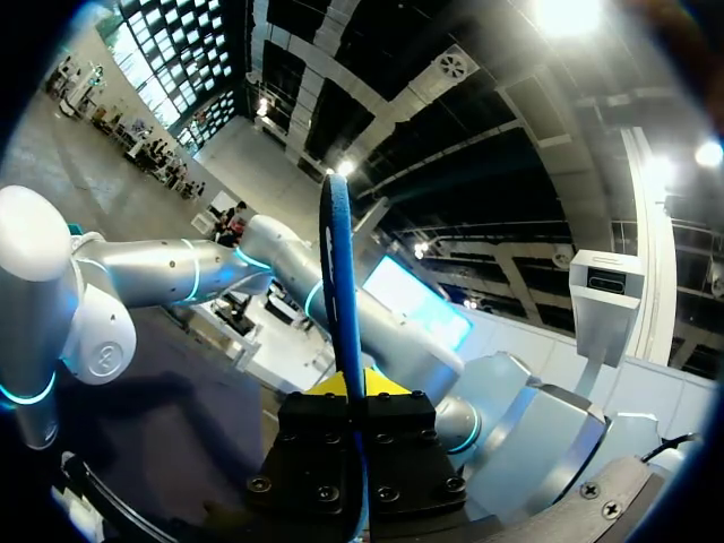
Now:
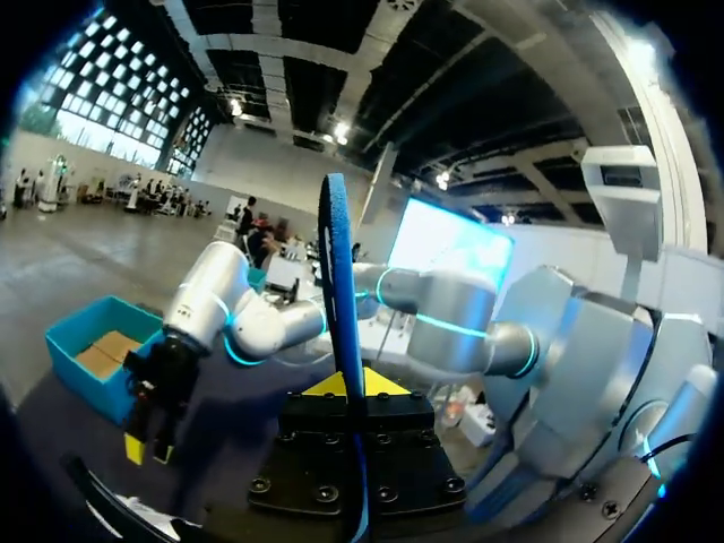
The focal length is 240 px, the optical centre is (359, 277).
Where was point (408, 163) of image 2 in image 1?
[394, 223]
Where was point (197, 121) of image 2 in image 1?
[224, 104]
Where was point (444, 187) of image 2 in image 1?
[419, 256]
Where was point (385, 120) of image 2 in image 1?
[389, 175]
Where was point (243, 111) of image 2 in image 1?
[267, 114]
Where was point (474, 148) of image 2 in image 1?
[461, 228]
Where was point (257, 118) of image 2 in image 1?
[276, 126]
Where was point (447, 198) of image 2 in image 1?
[418, 268]
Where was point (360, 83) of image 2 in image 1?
[381, 130]
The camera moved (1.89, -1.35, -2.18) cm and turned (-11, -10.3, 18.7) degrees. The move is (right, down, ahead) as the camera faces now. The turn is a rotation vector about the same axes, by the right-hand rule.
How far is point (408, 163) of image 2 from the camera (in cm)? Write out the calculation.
Same point in image 1: (394, 223)
Lens distortion: too large to triangulate
Estimated depth ≈ 726.8 cm
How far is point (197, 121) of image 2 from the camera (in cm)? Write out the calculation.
Same point in image 1: (224, 104)
Lens distortion: too large to triangulate
Estimated depth ≈ 572.9 cm
